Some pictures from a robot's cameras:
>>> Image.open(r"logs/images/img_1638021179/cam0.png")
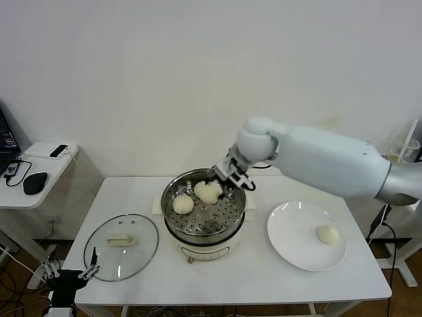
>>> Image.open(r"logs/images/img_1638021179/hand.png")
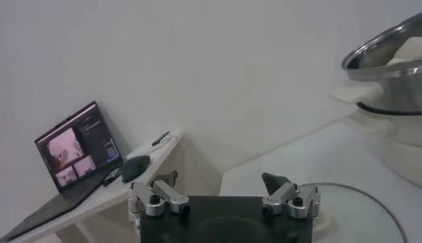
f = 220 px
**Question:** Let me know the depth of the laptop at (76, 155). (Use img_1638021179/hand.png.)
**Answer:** 83.9 cm

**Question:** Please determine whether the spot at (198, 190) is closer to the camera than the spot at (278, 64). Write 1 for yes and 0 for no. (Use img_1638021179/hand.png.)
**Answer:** 0

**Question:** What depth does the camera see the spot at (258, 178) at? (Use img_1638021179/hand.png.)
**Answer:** 61.3 cm

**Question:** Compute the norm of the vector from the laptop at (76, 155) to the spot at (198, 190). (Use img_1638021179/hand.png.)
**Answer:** 49.5 cm

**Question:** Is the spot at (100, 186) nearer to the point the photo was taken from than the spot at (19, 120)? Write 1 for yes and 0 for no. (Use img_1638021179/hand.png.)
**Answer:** 1

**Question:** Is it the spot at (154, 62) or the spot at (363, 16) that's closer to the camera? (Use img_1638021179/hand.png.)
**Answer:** the spot at (363, 16)

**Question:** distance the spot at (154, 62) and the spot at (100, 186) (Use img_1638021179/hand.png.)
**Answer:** 42.0 cm

